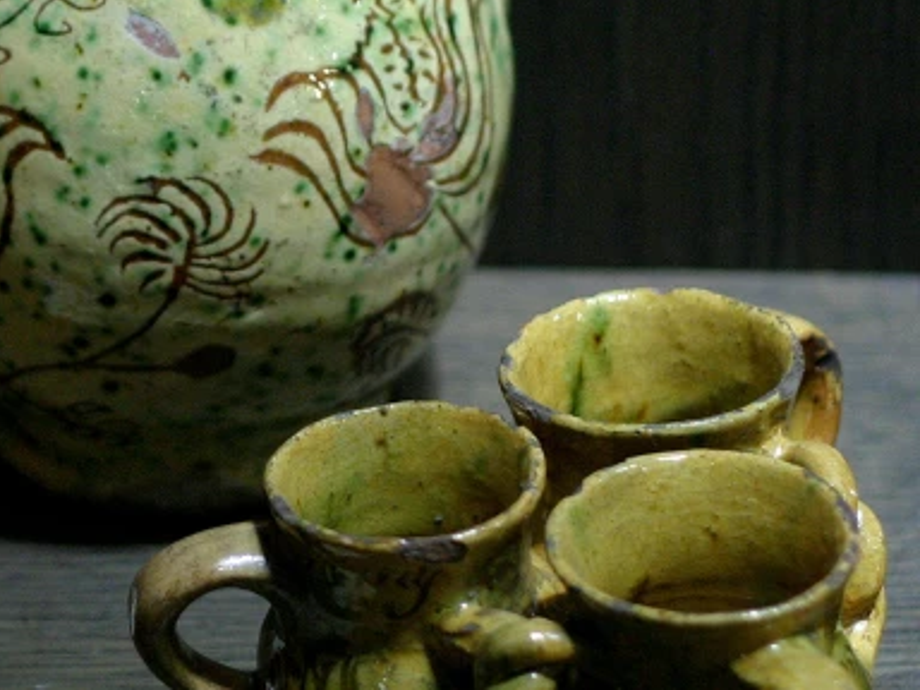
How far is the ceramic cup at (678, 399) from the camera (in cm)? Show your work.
Edges: (497, 365), (888, 548)
Real size ≈ 9.4 cm
Size in the image = √((888 − 497)² + (548 − 365)²) = 432 px
Focal length ≈ 5150 px
Distance from the camera = focal length × real size ÷ size in the image = 5150 × 9.4 ÷ 432 = 112.1 cm
